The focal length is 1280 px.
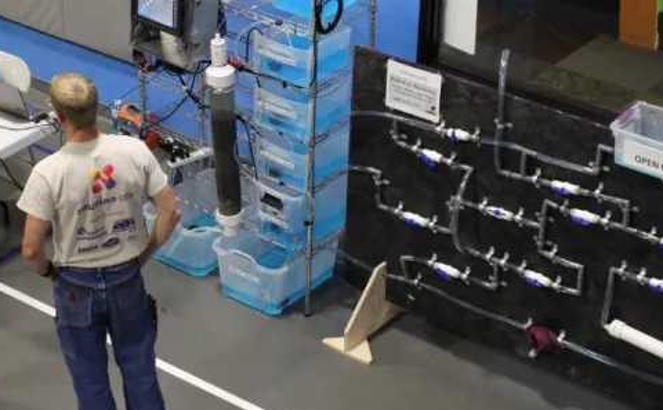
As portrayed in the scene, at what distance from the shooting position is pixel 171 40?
558 centimetres

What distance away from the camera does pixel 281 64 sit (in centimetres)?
566

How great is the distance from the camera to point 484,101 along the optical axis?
5.15m

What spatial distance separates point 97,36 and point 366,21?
71.7 inches

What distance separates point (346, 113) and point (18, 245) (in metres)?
1.85

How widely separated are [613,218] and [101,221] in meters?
1.98

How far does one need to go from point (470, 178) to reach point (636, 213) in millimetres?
732

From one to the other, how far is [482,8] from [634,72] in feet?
2.31

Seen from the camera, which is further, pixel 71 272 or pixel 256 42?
pixel 256 42

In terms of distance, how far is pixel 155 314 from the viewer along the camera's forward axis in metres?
4.74

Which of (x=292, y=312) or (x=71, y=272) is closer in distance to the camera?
(x=71, y=272)

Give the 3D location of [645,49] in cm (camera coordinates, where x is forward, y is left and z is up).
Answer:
(542, -132, 66)

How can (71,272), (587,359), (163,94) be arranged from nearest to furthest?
(71,272)
(587,359)
(163,94)

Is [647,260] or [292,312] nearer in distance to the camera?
[647,260]

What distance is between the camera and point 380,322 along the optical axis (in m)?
5.89

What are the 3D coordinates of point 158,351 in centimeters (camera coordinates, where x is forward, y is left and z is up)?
(571, 77, -65)

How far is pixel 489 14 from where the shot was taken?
5.59 meters

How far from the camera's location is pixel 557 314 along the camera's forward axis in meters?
5.34

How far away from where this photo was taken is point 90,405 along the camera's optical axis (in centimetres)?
471

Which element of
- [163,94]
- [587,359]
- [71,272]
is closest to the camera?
[71,272]

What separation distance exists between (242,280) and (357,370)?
29.3 inches

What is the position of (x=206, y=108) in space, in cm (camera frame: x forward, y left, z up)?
(632, 62, 48)

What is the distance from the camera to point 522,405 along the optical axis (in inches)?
215
